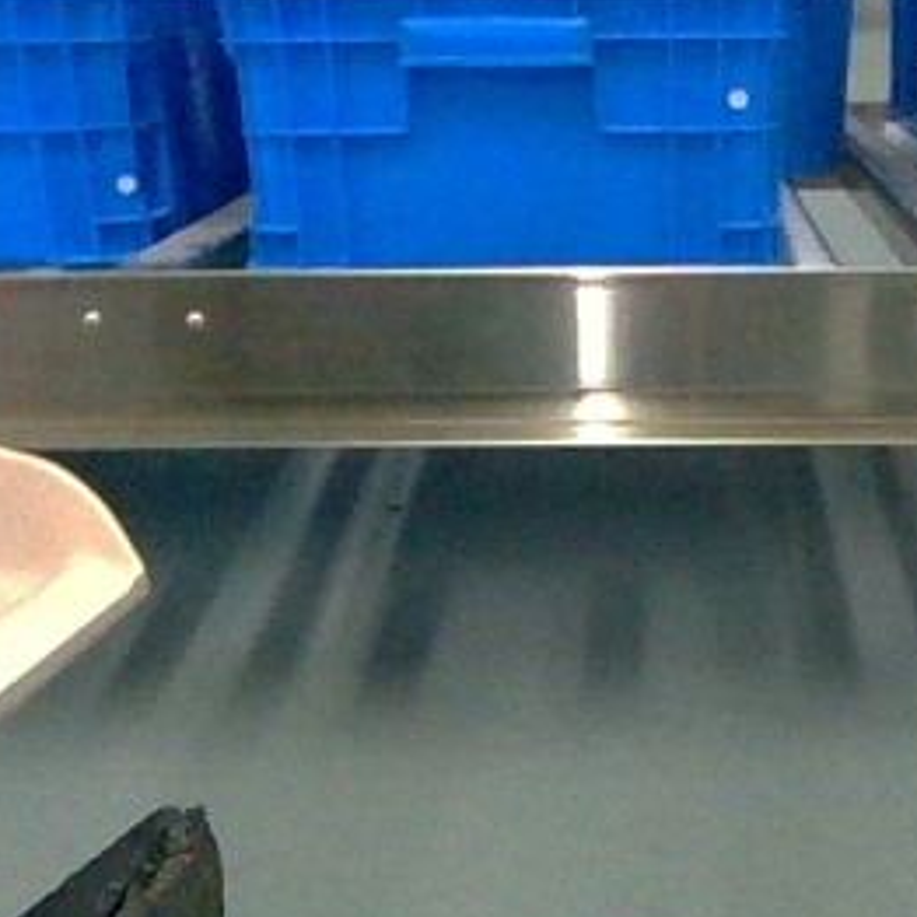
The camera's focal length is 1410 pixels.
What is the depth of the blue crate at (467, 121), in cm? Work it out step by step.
Real size: about 28.6 cm
Edges: (248, 124), (776, 118)
Apparent size = sqrt((776 - 248)^2 + (124 - 118)^2) = 528 px
Distance = focal length * real size / apparent size = 1410 * 28.6 / 528 = 76.4 cm
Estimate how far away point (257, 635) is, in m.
1.15
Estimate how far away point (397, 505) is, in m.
1.34
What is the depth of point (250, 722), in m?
1.05
